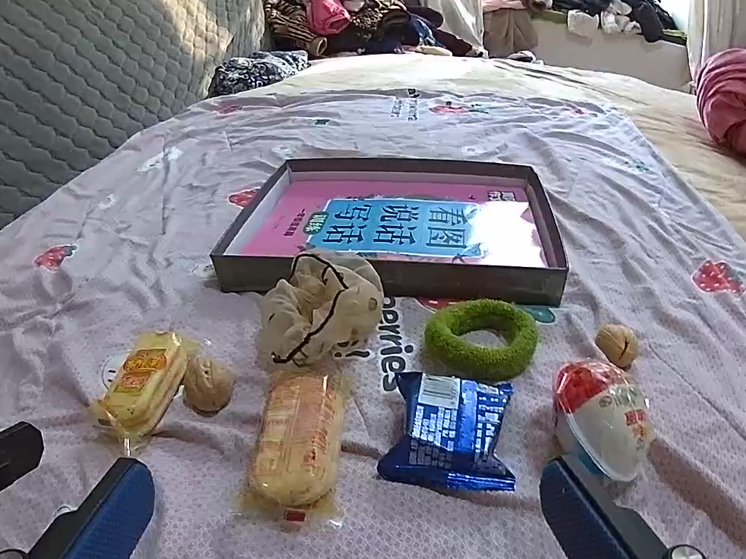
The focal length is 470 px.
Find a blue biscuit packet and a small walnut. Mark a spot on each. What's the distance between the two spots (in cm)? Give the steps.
Blue biscuit packet: pixel (453, 419), depth ≈ 23.6 cm
Small walnut: pixel (209, 378), depth ≈ 28.3 cm
Offset across the image ≈ 14.3 cm
Depth offset = 28.3 − 23.6 = 4.7 cm
Distance = √(offset across the image² + depth offset²) = √(14.3² + 4.7²) = 15.1 cm
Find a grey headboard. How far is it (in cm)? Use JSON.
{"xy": [6, 94], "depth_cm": 57.7}
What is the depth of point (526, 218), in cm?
46.0
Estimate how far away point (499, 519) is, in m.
0.208
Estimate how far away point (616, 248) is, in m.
0.404
